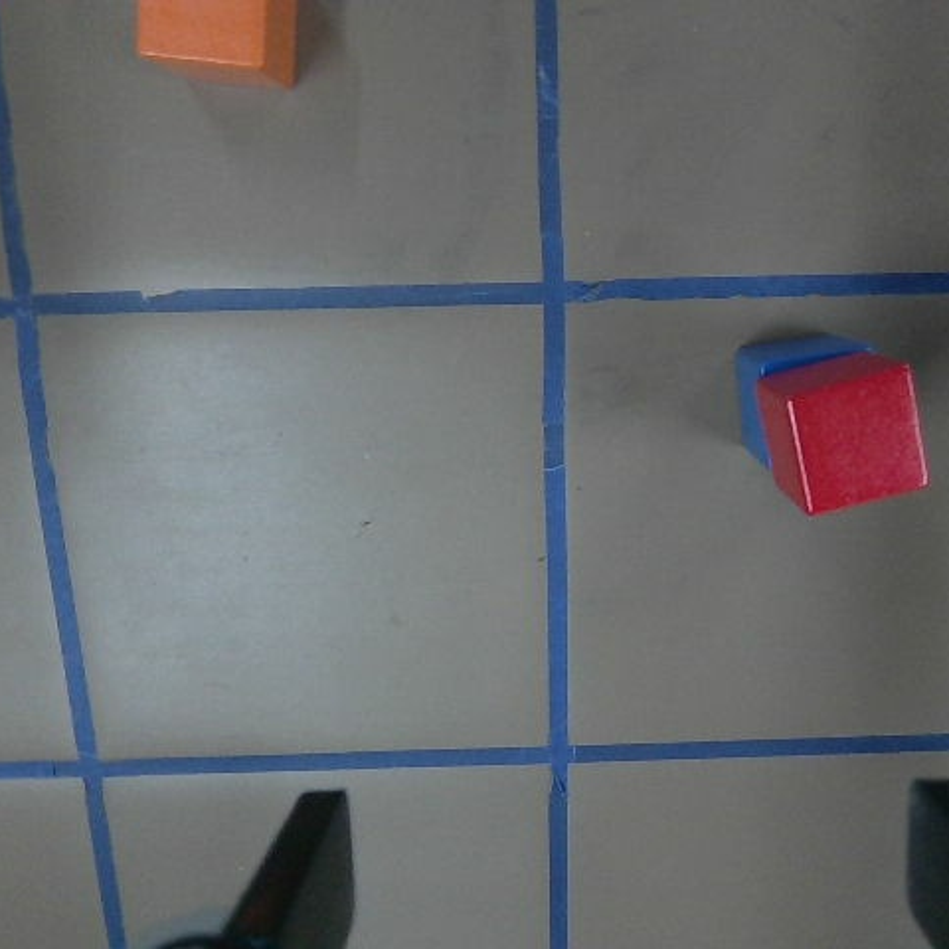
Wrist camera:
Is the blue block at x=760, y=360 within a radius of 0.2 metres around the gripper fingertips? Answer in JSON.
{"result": false}
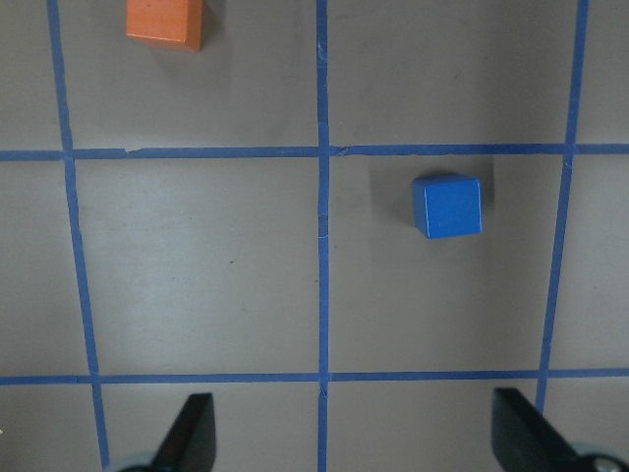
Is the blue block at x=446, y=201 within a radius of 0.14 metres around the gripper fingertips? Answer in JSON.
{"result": false}
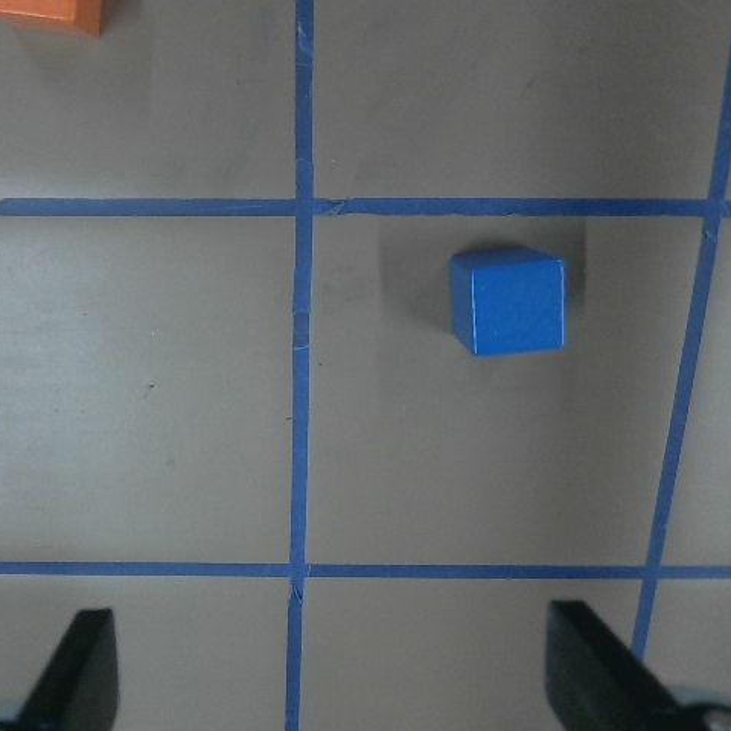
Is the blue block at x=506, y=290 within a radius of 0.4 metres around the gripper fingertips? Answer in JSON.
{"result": true}
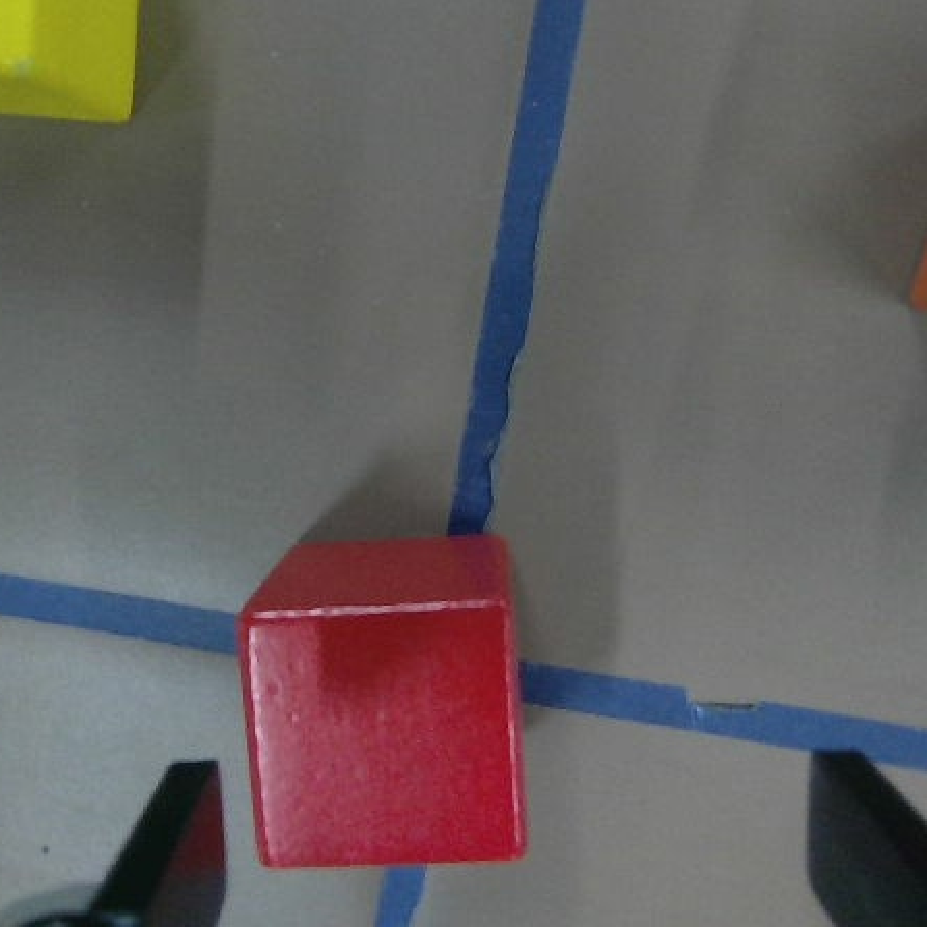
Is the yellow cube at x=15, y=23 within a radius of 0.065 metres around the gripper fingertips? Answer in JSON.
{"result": false}
